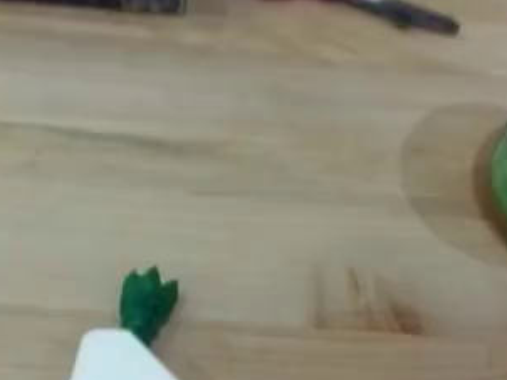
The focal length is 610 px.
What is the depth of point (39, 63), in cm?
50.9
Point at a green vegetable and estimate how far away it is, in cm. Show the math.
Position in the image: (151, 296)
Edge pixels: (123, 286), (168, 318)
Span in pixels = √((168 − 123)² + (318 − 286)²) = 55 px
Real span ≈ 3.7 cm
Distance from the camera = focal length × real span / span in pixels = 610 × 3.7 / 55 = 41.0 cm
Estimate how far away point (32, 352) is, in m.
0.385
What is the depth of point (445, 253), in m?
0.455
